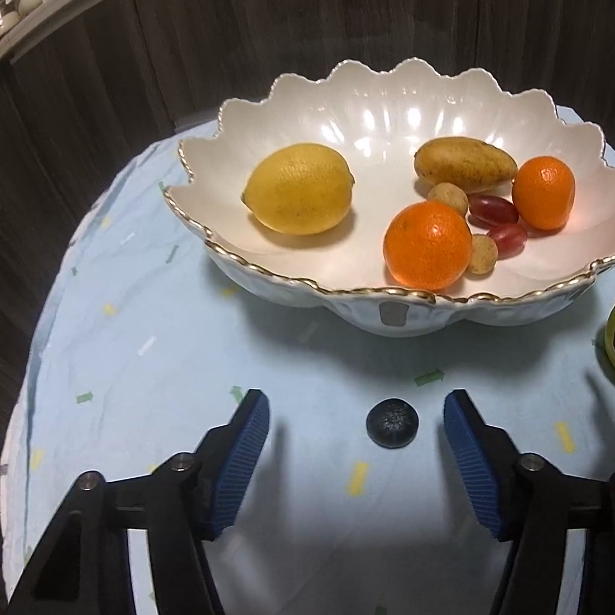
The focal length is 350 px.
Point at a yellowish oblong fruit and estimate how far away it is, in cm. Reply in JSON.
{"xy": [465, 164], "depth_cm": 19.5}
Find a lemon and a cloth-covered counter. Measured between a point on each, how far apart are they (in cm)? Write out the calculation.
Lemon: pixel (299, 188), depth ≈ 16.8 cm
Cloth-covered counter: pixel (148, 319), depth ≈ 18.0 cm
Gap across the image ≈ 11.7 cm
Depth gap = 18.0 − 16.8 = 1.2 cm
Distance = √(gap across the image² + depth gap²) = √(11.7² + 1.2²) = 11.8 cm
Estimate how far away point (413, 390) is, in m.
0.152
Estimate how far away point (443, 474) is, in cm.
12.7
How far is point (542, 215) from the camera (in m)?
0.176
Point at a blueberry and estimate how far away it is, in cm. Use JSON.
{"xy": [392, 422], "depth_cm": 13.3}
